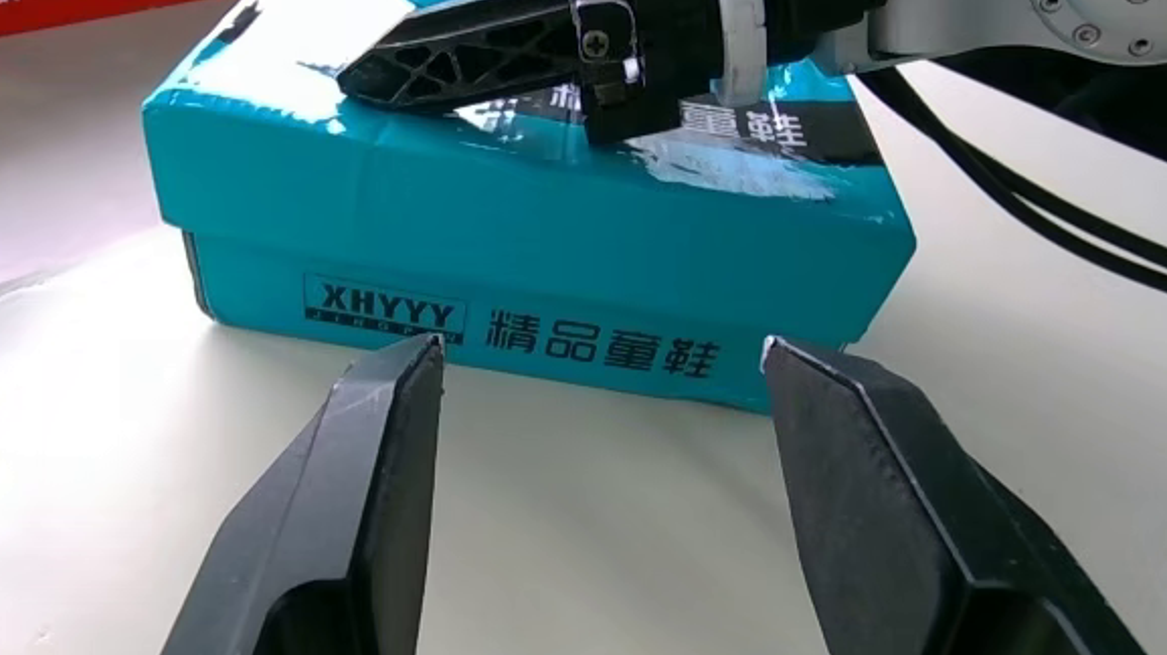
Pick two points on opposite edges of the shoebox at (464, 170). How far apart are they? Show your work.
Physical size ≈ 19.9 cm
Edges: (143, 109), (908, 255)
Apparent size = sqrt((908 - 143)^2 + (255 - 109)^2) = 779 px
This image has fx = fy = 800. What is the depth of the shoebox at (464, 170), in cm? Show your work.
Distance from the camera = focal length * physical size / apparent size = 800 * 19.9 / 779 = 20.4 cm
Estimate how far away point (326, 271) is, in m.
0.23
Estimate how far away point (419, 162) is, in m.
0.20
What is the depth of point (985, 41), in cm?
19.0
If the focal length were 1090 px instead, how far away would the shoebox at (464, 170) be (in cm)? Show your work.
Distance from the camera = focal length * physical size / apparent size = 1090 * 19.9 / 779 = 27.8 cm
